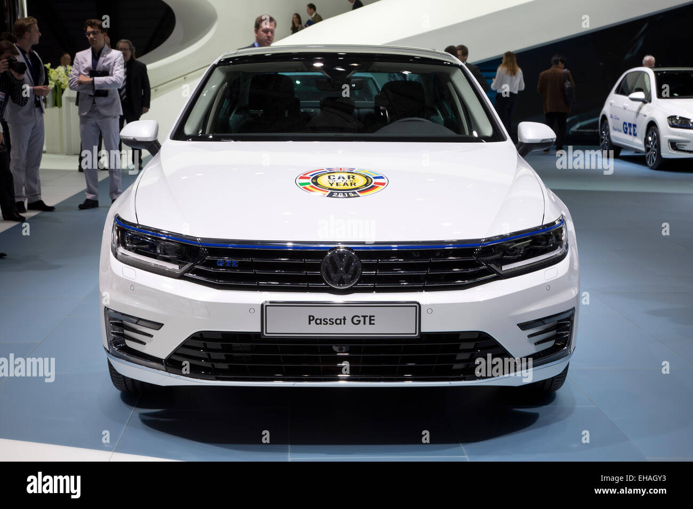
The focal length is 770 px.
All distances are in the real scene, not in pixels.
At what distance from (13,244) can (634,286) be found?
4.54 meters

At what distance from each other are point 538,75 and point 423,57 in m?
12.4

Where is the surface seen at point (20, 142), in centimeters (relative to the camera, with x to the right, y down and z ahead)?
(-297, -102, 702)

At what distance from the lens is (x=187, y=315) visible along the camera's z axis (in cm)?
245

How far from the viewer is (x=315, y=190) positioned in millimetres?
2676

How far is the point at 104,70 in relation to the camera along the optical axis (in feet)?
23.7

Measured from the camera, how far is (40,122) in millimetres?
7180

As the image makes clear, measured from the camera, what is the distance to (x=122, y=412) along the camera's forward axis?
117 inches

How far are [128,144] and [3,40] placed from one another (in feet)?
12.6

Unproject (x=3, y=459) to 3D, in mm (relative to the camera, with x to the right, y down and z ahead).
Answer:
(-1146, 685, 2578)

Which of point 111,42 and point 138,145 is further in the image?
point 111,42

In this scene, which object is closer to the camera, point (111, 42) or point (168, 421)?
point (168, 421)

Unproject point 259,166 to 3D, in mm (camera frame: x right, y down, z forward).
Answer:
(-328, -332, 2922)

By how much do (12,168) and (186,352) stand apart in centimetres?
535

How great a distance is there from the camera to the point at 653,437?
9.18 feet

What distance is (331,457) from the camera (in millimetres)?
2617

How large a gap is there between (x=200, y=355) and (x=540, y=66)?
46.2 ft

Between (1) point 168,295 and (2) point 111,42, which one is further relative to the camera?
(2) point 111,42

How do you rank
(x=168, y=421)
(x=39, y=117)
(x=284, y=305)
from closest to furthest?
1. (x=284, y=305)
2. (x=168, y=421)
3. (x=39, y=117)

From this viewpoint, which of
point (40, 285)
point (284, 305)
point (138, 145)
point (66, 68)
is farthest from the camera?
point (66, 68)

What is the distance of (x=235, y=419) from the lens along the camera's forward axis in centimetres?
290

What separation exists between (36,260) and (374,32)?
9.23 m
